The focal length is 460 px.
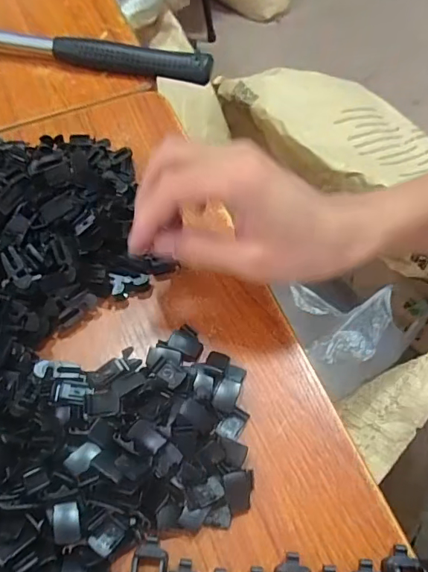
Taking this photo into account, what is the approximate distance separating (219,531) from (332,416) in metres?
0.092

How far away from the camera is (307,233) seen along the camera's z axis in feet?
0.806

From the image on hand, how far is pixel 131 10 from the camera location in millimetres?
758

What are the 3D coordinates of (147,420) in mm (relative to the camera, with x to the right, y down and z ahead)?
(-38, 77, 243)

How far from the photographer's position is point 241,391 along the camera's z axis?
26.5 cm

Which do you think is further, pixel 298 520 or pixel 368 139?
pixel 368 139

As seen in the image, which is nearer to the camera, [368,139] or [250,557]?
[250,557]

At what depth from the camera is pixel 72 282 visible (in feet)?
0.923

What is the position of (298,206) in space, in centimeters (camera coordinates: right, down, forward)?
(4.1, -3.5, 24.5)

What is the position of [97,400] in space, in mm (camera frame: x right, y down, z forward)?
(-66, 66, 246)

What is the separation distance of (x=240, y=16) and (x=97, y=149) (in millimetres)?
1401

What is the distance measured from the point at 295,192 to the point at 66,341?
160 mm

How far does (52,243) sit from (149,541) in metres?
0.183

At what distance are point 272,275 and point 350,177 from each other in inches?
21.86

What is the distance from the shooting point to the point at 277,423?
0.256 m

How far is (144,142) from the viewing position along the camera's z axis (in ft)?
1.251

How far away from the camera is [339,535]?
8.69 inches

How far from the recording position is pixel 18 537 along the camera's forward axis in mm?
193

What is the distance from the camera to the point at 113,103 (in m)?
0.403

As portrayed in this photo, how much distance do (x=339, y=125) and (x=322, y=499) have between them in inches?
29.39
